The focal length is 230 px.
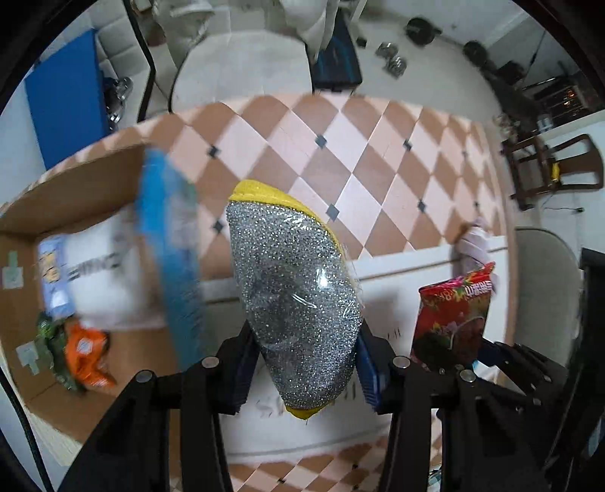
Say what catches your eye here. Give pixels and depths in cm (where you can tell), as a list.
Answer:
- green packet (52, 340)
- silver-and-yellow scouring sponge (298, 298): 10.1 cm
- white pack (106, 273)
- chair (548, 170)
- blue-green flat pack (170, 260)
- blue tissue pack (54, 276)

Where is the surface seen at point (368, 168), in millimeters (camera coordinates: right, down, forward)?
(81, -113, 273)

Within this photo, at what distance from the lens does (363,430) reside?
27.4 centimetres

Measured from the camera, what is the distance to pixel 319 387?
98mm

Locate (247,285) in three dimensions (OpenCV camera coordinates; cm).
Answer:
(-2.8, 1.4, 10.6)

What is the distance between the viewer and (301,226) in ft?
0.348

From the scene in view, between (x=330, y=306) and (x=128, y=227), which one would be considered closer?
(x=330, y=306)

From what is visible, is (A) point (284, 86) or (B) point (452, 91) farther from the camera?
(B) point (452, 91)

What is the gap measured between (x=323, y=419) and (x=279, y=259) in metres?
0.282

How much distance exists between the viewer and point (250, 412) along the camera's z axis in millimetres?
251

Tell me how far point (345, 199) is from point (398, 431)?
0.824 ft

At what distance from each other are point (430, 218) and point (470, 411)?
288mm

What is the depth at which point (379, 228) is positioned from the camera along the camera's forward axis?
0.903ft

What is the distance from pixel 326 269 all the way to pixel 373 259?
18.5 cm

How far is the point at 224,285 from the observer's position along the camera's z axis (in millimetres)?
245

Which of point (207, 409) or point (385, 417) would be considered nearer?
point (207, 409)

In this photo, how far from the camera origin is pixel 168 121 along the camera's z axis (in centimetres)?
22.9

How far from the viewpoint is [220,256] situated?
0.813ft
